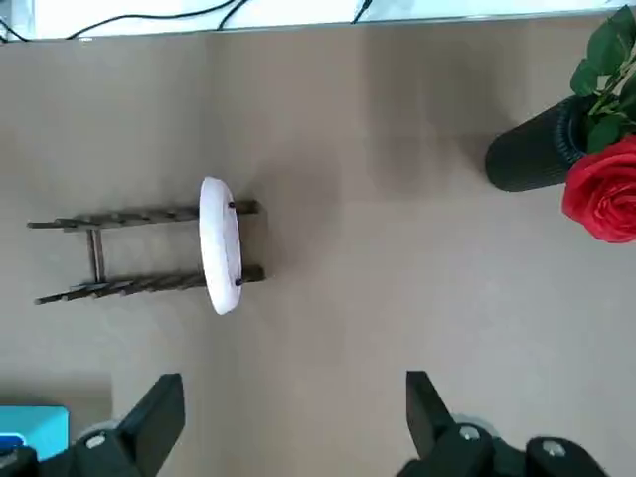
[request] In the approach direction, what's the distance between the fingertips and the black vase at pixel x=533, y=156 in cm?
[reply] The black vase at pixel x=533, y=156 is 33.5 centimeters ahead.
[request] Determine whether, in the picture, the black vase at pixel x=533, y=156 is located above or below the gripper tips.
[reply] The black vase at pixel x=533, y=156 appears above the gripper tips in the picture.
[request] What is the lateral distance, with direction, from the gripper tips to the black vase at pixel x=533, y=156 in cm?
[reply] Approximately 27.2 centimeters to the right.
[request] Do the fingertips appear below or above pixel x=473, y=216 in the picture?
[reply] In the picture, the fingertips are below pixel x=473, y=216.
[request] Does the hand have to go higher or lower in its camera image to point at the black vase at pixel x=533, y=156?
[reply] Go up.
